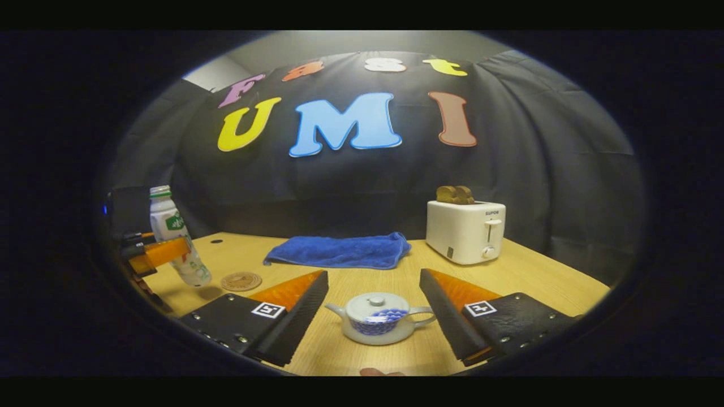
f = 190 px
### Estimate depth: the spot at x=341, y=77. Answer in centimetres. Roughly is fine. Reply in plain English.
Looking through the camera, the spot at x=341, y=77 is about 54cm away.

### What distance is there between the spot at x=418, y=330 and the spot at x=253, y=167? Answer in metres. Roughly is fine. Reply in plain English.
In the real scene, the spot at x=418, y=330 and the spot at x=253, y=167 are separated by 0.74m, point to point.

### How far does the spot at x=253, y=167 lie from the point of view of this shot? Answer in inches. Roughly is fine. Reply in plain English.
The distance between the lens and the spot at x=253, y=167 is 23in.

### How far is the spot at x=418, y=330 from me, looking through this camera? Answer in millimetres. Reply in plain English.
The z-distance from the camera to the spot at x=418, y=330 is 164mm.

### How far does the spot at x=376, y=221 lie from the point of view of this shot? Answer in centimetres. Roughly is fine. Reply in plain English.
The range from the camera to the spot at x=376, y=221 is 58cm.

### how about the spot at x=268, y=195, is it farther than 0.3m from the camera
yep

